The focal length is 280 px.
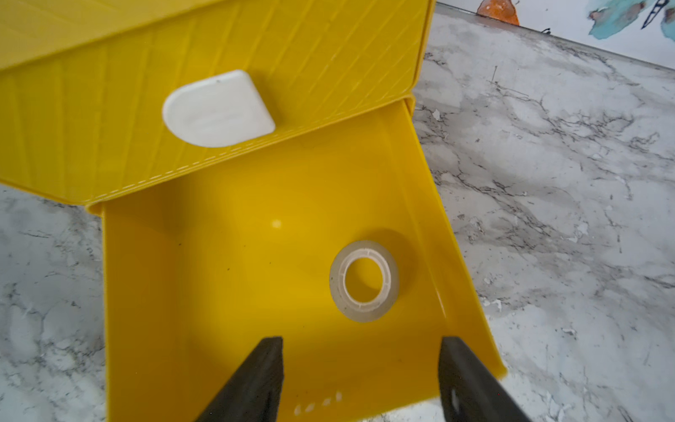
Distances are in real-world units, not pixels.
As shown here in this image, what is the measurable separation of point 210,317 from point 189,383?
0.120 ft

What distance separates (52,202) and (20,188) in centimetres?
27.9

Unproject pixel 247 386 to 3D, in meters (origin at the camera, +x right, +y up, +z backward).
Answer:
(-0.022, -0.040, -0.074)

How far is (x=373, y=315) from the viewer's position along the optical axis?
0.179 metres

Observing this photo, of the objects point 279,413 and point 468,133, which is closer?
point 279,413

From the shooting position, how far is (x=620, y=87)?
30.0 centimetres

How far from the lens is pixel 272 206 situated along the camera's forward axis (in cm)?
21.7

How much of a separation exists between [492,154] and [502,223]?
2.83 inches

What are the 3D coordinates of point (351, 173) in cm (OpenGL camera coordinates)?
(1.1, 2.8, -21.5)

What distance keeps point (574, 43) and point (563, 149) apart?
162 millimetres

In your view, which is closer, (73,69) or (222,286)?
(73,69)

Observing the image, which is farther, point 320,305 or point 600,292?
point 600,292

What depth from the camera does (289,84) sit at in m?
0.121

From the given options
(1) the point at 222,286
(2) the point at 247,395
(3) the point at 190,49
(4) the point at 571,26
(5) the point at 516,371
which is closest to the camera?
(2) the point at 247,395

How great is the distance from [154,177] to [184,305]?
9.3 cm

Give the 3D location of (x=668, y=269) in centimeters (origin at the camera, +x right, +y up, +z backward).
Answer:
(30.4, -5.0, -24.6)

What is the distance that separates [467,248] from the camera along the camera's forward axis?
271 millimetres

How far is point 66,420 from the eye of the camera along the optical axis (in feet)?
0.890

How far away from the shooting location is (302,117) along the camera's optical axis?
143mm

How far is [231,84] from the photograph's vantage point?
10.3 centimetres

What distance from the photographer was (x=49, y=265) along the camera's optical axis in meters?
0.314

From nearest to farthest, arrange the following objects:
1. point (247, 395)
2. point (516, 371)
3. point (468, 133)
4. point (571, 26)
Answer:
point (247, 395), point (516, 371), point (468, 133), point (571, 26)
